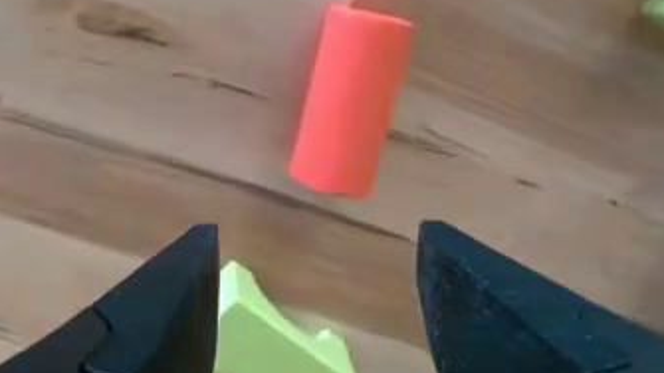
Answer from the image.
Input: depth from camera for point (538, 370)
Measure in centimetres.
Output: 7.2 centimetres.
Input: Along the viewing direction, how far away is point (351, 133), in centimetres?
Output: 21.5 centimetres.
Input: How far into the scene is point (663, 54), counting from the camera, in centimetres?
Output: 26.0 centimetres.
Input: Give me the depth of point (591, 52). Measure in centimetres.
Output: 25.3 centimetres.
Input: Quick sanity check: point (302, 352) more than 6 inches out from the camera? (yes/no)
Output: Yes.
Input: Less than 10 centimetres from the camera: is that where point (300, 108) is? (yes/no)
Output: No.
